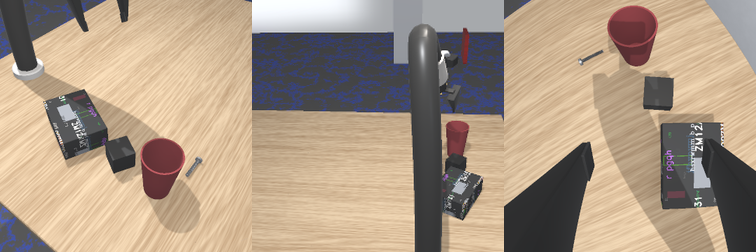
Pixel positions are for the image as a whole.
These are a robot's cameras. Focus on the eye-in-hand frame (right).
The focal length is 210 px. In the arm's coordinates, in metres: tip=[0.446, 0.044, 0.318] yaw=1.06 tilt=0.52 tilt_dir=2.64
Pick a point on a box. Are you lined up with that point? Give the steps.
Box: at (686, 164)
Going straight down, the gripper lands at: (648, 143)
Gap right in the image ≈ 0.061 m
Gap up in the image ≈ -0.036 m
Image right, in the arm's axes = (cos(yaw), sin(yaw)) = (cos(1.06), sin(1.06)) = (0.489, 0.872)
Image up, in the arm's axes = (-sin(yaw), cos(yaw)) = (-0.872, 0.489)
Move = gap right · image right + gap up · image up = 0.061 · (0.489, 0.872) + (-0.036) · (-0.872, 0.489) = (0.061, 0.036) m
New position = tip + move = (0.446, 0.044) + (0.061, 0.036) = (0.507, 0.080) m
Length of the move = √(0.061² + 0.036²) = 0.071 m
Lined up (within 0.02 m)? 0.071 ≥ 0.02, so no
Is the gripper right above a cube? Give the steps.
Cube: at (658, 93)
Going straight down, the gripper lands at: (648, 143)
Gap right in the image ≈ 0.019 m
Gap up in the image ≈ 0.084 m
Image right, in the arm's axes = (cos(yaw), sin(yaw)) = (cos(1.06), sin(1.06)) = (0.489, 0.872)
Image up, in the arm's axes = (-sin(yaw), cos(yaw)) = (-0.872, 0.489)
Move = gap right · image right + gap up · image up = 0.019 · (0.489, 0.872) + 0.084 · (-0.872, 0.489) = (-0.064, 0.058) m
New position = tip + move = (0.446, 0.044) + (-0.064, 0.058) = (0.382, 0.102) m
Length of the move = √((-0.064)² + 0.058²) = 0.086 m
Lined up (within 0.02 m)? 0.086 ≥ 0.02, so no
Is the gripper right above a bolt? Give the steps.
Bolt: at (589, 57)
Going straight down, the gripper lands at: (648, 143)
Gap right in the image ≈ -0.112 m
Gap up in the image ≈ 0.175 m
Image right, in the arm's axes = (cos(yaw), sin(yaw)) = (cos(1.06), sin(1.06)) = (0.489, 0.872)
Image up, in the arm's axes = (-sin(yaw), cos(yaw)) = (-0.872, 0.489)
Move = gap right · image right + gap up · image up = -0.112 · (0.489, 0.872) + 0.175 · (-0.872, 0.489) = (-0.207, -0.012) m
New position = tip + move = (0.446, 0.044) + (-0.207, -0.012) = (0.239, 0.032) m
Length of the move = √((-0.207)² + (-0.012)²) = 0.207 m
Lined up (within 0.02 m)? 0.207 ≥ 0.02, so no
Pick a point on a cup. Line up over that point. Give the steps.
Cup: at (633, 32)
Going straight down, the gripper lands at: (648, 143)
Gap right in the image ≈ -0.020 m
Gap up in the image ≈ 0.208 m
Image right, in the arm's axes = (cos(yaw), sin(yaw)) = (cos(1.06), sin(1.06)) = (0.489, 0.872)
Image up, in the arm's axes = (-sin(yaw), cos(yaw)) = (-0.872, 0.489)
Move = gap right · image right + gap up · image up = -0.020 · (0.489, 0.872) + 0.208 · (-0.872, 0.489) = (-0.191, 0.084) m
New position = tip + move = (0.446, 0.044) + (-0.191, 0.084) = (0.255, 0.128) m
Length of the move = √((-0.191)² + 0.084²) = 0.209 m
Lined up to begin with (within 0.02 m)? 0.209 ≥ 0.02, so no
